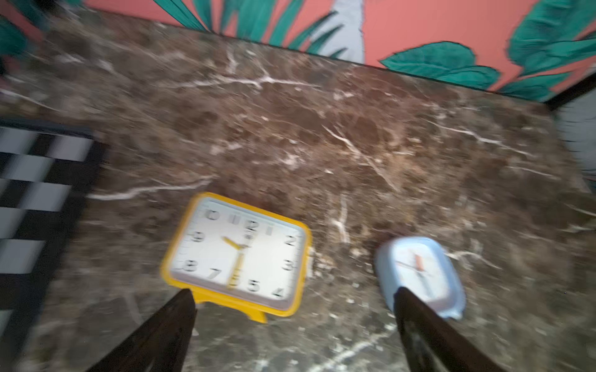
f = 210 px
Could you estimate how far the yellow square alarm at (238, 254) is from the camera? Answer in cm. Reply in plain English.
Depth: 23.8 cm.

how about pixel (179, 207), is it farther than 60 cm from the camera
no

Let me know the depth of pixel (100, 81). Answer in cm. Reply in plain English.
About 31.5 cm from the camera.

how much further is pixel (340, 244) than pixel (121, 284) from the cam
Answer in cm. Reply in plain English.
By about 7.1 cm.

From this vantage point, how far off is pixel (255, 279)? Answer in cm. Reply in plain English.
23.3 cm or so.

